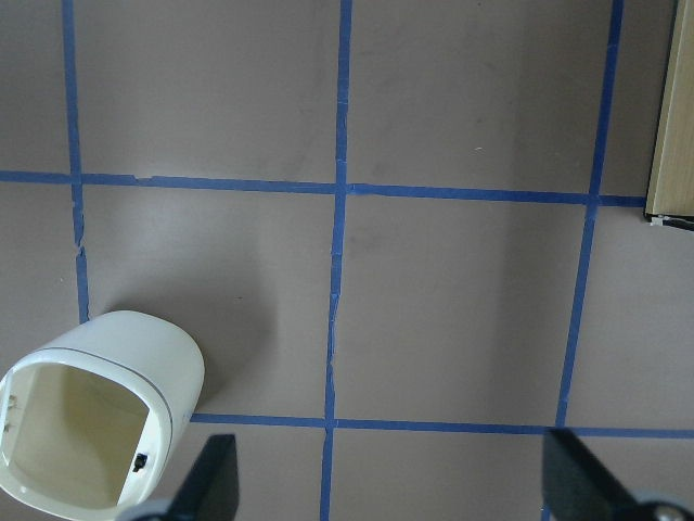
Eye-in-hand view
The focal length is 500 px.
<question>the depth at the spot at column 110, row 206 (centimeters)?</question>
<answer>Maybe 46.4 cm.</answer>
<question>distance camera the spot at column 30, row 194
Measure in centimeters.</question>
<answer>46.0 cm from the camera.</answer>
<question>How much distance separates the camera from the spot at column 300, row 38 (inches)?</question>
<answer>17.1 in, roughly.</answer>
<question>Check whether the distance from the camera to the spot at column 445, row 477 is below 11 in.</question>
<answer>No.</answer>
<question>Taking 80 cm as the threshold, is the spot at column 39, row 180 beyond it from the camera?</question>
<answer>No.</answer>
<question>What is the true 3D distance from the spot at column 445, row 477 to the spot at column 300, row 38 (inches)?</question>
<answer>I get 17.8 in.</answer>
